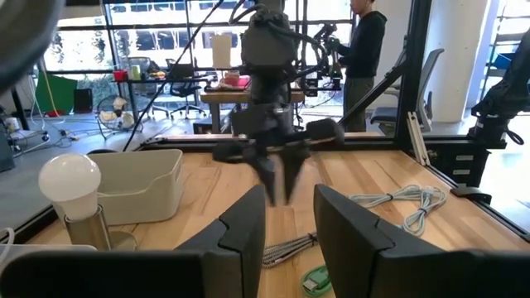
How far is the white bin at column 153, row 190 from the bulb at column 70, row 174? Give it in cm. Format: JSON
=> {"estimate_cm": 13.6}
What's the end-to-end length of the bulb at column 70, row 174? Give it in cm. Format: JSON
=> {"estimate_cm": 7.4}
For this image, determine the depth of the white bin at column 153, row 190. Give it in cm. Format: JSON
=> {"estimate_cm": 41.3}
